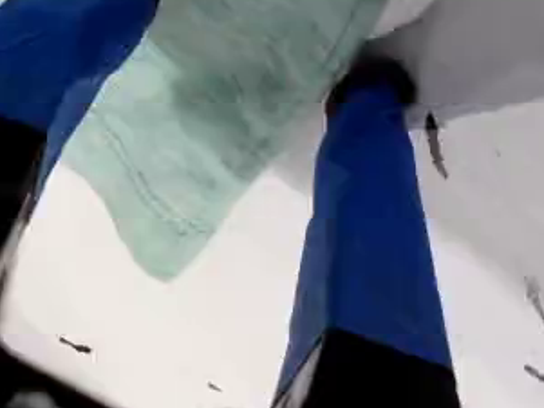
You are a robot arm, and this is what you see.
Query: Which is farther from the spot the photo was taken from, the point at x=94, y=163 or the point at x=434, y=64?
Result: the point at x=94, y=163
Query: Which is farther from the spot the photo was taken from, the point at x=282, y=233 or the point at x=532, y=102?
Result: the point at x=282, y=233
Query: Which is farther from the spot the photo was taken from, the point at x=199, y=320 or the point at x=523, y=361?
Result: the point at x=199, y=320
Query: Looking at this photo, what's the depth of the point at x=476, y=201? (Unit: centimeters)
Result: about 16.4cm
